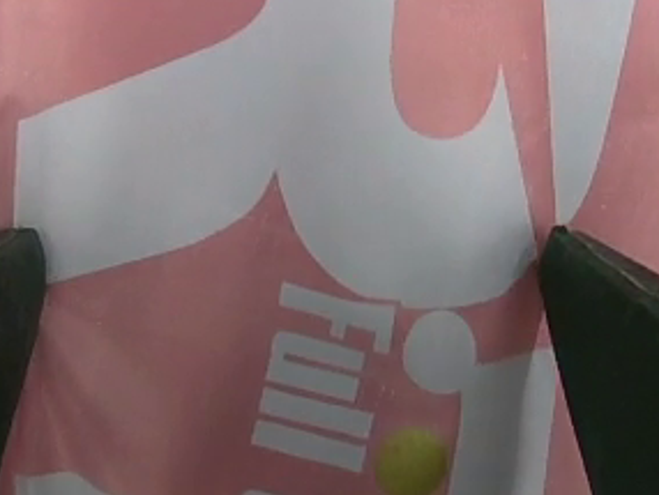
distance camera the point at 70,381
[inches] 6.1 inches.
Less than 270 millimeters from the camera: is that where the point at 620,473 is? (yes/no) Yes.
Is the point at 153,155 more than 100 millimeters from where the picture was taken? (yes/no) Yes.
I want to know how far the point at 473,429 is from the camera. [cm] 17.6 centimeters.
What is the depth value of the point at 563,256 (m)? 0.140 meters.
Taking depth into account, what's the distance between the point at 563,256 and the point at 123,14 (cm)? 7.9 centimeters.
